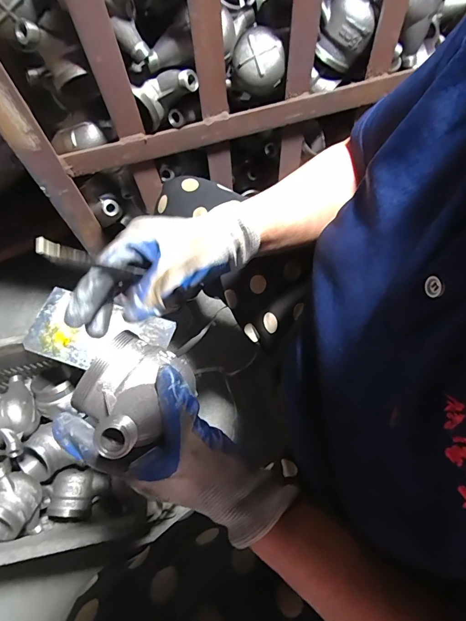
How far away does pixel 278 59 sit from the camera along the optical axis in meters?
0.51

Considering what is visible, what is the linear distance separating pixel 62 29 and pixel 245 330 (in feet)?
1.46

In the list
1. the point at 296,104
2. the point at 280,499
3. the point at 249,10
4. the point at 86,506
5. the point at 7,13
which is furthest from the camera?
the point at 86,506

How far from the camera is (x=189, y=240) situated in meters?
0.30

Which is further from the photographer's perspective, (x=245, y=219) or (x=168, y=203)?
(x=168, y=203)

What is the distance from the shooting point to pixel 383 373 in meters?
0.22

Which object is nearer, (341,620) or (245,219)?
(341,620)

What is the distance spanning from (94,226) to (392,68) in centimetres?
56.7

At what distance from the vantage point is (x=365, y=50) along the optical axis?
21.08 inches

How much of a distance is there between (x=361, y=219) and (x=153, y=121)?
39.8cm

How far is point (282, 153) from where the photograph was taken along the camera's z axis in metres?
0.65

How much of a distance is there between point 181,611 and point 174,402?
0.20m

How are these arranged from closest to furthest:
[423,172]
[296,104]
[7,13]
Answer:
[423,172] < [7,13] < [296,104]

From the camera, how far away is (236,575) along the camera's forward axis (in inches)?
12.99

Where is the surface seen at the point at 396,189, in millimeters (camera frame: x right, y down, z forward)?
(112, -83, 248)

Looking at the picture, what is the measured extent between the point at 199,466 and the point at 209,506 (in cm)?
3.1

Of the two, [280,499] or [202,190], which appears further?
[202,190]

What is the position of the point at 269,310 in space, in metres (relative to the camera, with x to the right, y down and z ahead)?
(0.050, 0.000, 0.490)

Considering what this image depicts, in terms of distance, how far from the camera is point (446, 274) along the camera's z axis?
18.4cm

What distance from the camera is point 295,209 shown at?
349mm

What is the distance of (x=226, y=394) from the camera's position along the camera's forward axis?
82.1 cm

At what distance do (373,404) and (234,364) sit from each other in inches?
24.88

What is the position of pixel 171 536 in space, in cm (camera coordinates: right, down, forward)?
(-6.4, 23.4, 37.5)
